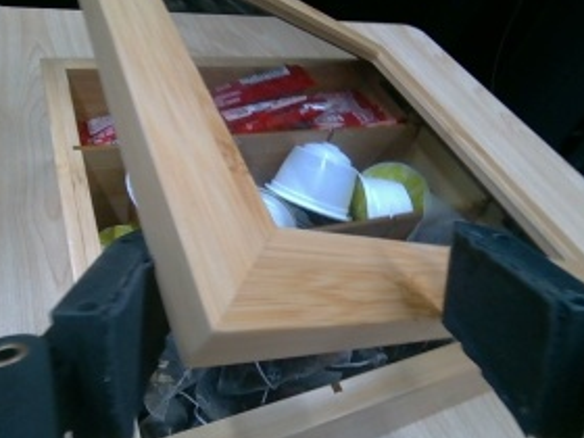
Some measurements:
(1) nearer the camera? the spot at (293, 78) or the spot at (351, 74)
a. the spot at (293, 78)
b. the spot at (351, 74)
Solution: a. the spot at (293, 78)
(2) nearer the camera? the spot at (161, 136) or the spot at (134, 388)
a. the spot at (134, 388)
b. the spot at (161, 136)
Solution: a. the spot at (134, 388)
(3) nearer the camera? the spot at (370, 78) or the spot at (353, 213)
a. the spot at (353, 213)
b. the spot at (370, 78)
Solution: a. the spot at (353, 213)
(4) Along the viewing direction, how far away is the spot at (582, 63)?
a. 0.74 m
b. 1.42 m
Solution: b. 1.42 m
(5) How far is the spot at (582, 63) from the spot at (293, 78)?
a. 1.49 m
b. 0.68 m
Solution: a. 1.49 m
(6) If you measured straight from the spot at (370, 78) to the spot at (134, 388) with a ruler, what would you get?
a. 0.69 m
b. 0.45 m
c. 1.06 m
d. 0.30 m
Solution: d. 0.30 m
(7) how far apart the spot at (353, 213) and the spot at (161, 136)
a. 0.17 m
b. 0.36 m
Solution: a. 0.17 m
